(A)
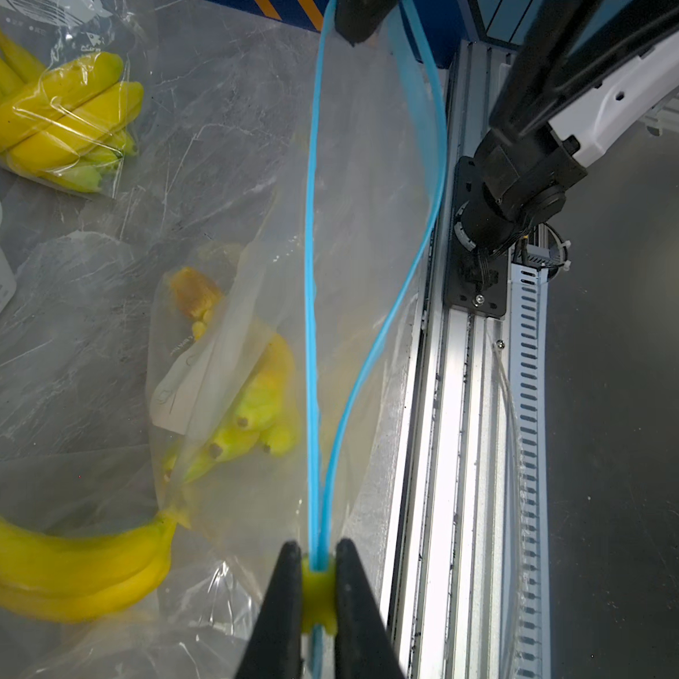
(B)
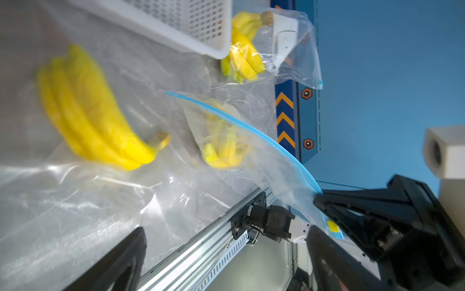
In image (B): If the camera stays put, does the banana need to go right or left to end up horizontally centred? Right.
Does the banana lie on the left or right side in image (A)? Left.
